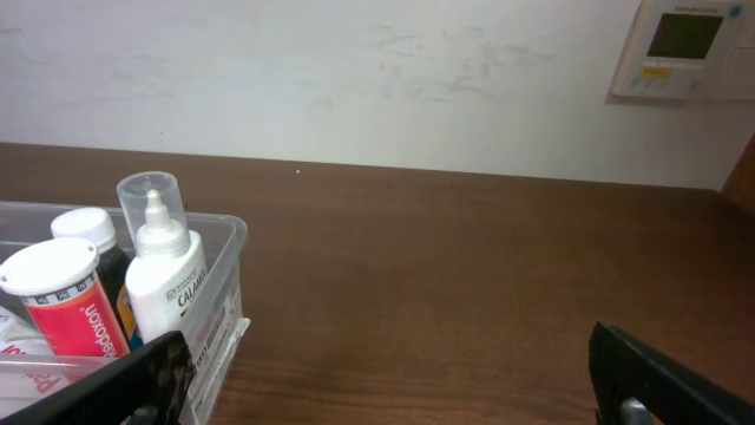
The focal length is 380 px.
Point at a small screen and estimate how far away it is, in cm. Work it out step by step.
Position in the image: (683, 47)
Endpoints: (655, 34), (714, 38)
Apparent span = sqrt((714 - 655)^2 + (38 - 34)^2) = 59 px
Real span: about 7.9 cm
Distance from the camera = focal length * real span / apparent span = 380 * 7.9 / 59 = 50.9 cm
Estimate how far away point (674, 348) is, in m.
0.324
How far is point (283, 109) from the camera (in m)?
0.595
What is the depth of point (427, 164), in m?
0.637
